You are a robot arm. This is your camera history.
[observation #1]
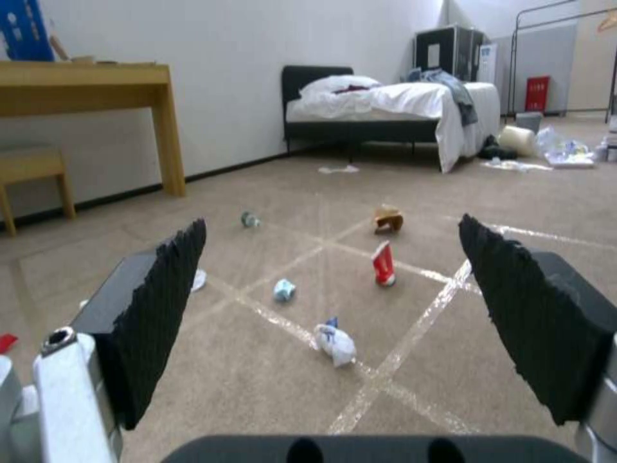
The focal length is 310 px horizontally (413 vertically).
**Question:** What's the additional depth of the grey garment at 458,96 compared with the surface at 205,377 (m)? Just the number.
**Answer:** 1.78

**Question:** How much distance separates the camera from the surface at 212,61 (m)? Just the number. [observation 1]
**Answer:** 3.13

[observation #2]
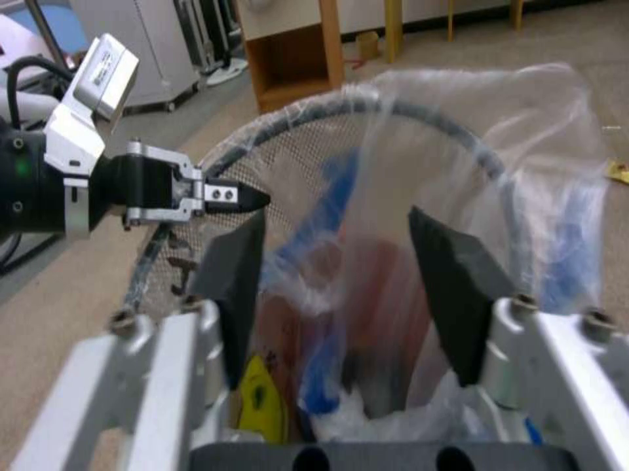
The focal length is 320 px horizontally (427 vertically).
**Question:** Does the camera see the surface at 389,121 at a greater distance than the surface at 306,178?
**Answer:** no

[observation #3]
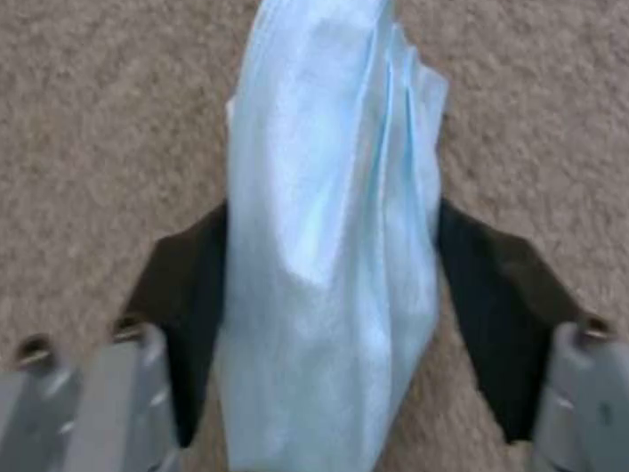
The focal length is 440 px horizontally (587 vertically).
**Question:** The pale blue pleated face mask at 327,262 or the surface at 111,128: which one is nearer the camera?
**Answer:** pale blue pleated face mask at 327,262

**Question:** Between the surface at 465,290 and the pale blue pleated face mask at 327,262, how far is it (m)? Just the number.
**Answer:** 0.04

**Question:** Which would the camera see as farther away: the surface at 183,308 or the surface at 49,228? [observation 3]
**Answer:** surface at 49,228

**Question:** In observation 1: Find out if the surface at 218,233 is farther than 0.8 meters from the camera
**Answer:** yes

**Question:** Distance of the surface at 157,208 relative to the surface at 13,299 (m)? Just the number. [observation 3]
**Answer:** 0.04

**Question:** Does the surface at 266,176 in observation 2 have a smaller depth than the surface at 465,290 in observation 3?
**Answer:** no

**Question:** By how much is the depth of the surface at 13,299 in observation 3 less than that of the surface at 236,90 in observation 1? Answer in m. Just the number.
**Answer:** 3.23

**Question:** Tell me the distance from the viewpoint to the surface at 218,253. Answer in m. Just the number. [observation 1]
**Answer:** 1.55

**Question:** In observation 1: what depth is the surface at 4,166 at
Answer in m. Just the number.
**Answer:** 1.95

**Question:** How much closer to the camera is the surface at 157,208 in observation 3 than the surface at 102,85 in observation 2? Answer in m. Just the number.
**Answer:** 0.10

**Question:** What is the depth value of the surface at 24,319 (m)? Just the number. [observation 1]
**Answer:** 1.16

